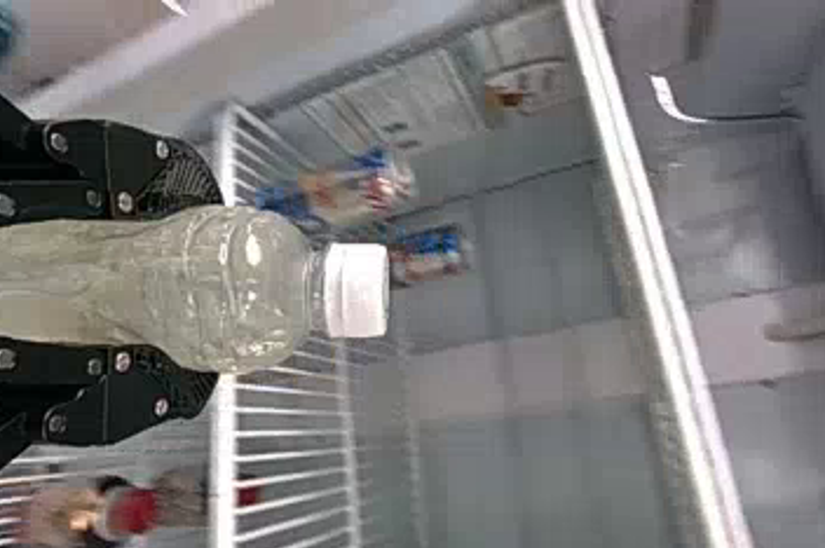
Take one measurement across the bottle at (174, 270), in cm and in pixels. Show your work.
True size ≈ 4.1 cm
Edge pixels: (174, 216), (174, 359)
Apparent size = 359 - 216 = 143 px
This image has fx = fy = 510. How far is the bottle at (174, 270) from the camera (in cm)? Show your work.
Distance from the camera = focal length × true size / apparent size = 510 × 4.1 / 143 = 14.6 cm
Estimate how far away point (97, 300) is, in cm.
13.7
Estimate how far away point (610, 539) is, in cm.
53.8
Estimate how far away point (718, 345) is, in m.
0.52
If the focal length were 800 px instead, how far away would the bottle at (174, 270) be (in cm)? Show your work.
Distance from the camera = focal length × true size / apparent size = 800 × 4.1 / 143 = 22.9 cm
